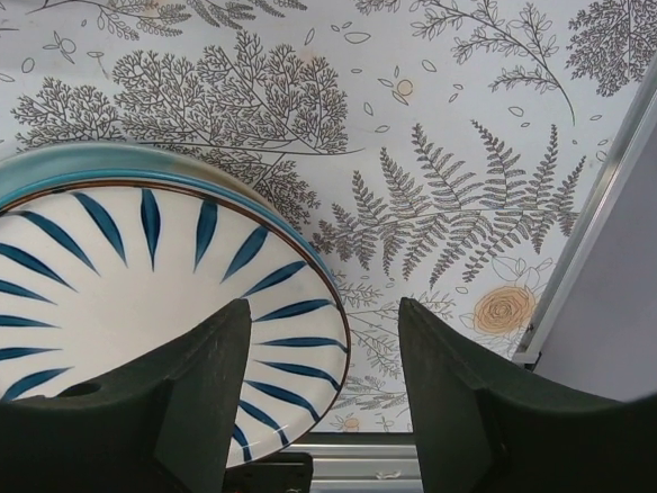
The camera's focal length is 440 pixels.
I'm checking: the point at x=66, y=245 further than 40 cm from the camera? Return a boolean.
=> false
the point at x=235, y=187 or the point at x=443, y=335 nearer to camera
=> the point at x=443, y=335
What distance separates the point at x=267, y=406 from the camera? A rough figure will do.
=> ~27 cm
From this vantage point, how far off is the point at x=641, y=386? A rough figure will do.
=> ~26 cm
